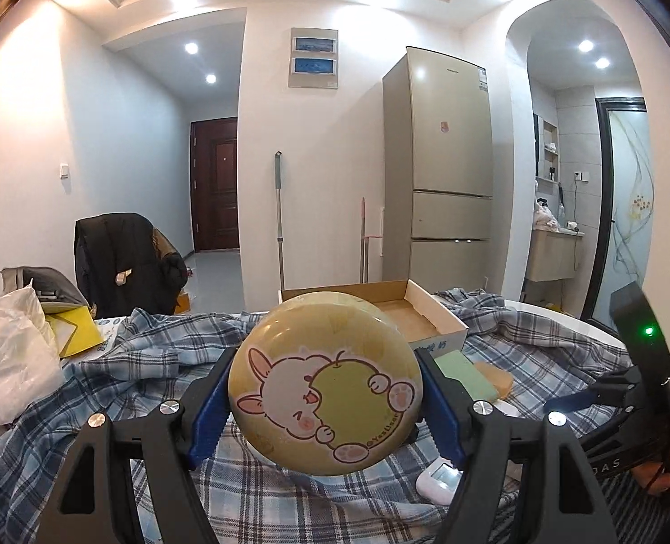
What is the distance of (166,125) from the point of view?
2.688 metres

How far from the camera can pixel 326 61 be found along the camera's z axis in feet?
4.672

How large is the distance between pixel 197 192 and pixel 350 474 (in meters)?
4.450

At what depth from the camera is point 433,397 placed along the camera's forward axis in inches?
3.27

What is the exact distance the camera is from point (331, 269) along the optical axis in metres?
1.812

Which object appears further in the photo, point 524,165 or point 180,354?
point 524,165

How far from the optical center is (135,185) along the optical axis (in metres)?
2.143

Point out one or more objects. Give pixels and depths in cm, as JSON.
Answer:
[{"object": "open cardboard box", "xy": [434, 310], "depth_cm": 41.6}, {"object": "round yellow tin", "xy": [325, 380], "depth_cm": 8.1}, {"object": "plaid cloth", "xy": [146, 371], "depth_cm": 23.7}]

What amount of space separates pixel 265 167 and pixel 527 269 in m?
1.948

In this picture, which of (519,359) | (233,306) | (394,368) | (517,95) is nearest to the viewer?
(394,368)

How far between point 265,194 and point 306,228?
0.330 metres

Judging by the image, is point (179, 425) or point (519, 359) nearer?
point (179, 425)

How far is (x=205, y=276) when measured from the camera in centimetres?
293.4

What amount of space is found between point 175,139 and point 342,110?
9.211ft

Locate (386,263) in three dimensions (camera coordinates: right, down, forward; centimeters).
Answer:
(33.3, -5.7, 176.0)

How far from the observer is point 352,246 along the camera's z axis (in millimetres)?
1795

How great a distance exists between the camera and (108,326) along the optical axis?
338 millimetres

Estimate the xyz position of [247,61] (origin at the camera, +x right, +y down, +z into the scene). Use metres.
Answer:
(-0.552, -1.371, 1.343)
